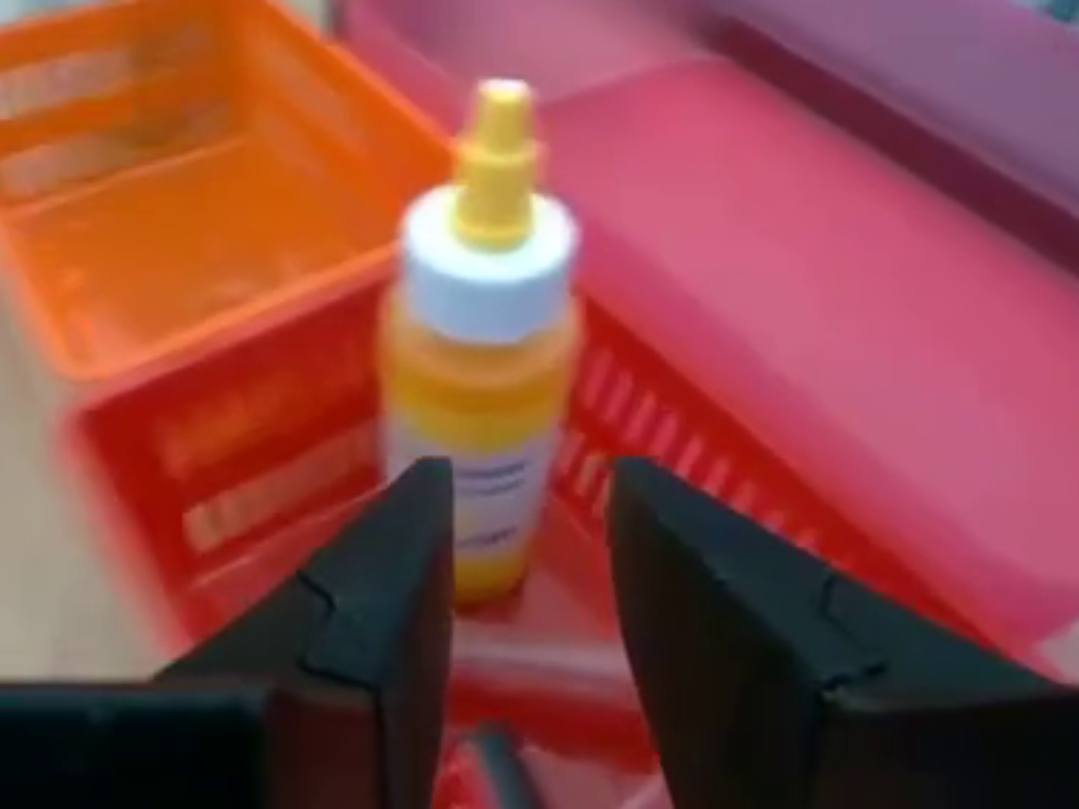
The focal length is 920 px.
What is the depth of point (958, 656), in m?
0.061
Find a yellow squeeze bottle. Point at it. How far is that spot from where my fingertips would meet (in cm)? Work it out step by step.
Where the fingertips would meet: pixel (525, 492), depth ≈ 10.9 cm
Yellow squeeze bottle: pixel (479, 374), depth ≈ 14.9 cm
Ahead = object depth - fingertip depth = 14.9 - 10.9 = 4.0 cm
Right of the fingertips ≈ -0.4 cm
Down from the fingertips ≈ -1.2 cm
Straight-line distance = √(ahead² + right² + down²) = √(4.0² + (-0.4)² + (-1.2)²) = 4.2 cm
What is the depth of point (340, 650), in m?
0.062
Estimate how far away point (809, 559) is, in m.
0.077
